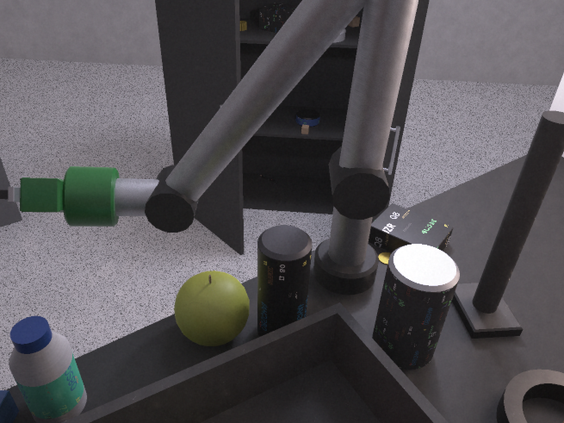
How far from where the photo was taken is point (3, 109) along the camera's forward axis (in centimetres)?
251.6

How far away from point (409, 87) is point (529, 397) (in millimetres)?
1149

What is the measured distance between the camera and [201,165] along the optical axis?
549 mm

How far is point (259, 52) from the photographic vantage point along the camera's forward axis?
1.763 metres

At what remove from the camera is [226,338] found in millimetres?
500

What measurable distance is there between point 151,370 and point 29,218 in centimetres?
151.7

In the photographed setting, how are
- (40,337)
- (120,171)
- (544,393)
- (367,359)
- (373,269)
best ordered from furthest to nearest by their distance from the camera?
(120,171) → (373,269) → (544,393) → (367,359) → (40,337)

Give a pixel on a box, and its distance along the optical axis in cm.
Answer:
[407, 230], 66.0 cm

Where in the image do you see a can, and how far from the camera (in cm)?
(282, 276), 46.4 cm

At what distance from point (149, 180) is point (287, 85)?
8.79 inches

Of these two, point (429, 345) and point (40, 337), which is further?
point (429, 345)

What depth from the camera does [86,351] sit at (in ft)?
4.324

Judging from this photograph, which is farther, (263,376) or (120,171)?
(120,171)

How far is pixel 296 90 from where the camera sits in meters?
1.835

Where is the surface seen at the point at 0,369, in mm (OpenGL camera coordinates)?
(-740, -414, -1264)

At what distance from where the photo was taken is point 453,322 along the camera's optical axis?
22.40 inches

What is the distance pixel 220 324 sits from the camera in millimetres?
488

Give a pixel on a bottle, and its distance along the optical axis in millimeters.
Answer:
(46, 372), 407 millimeters

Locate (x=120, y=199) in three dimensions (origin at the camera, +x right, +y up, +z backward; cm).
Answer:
(-19.3, 1.4, -57.9)

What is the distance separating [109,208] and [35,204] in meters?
0.079
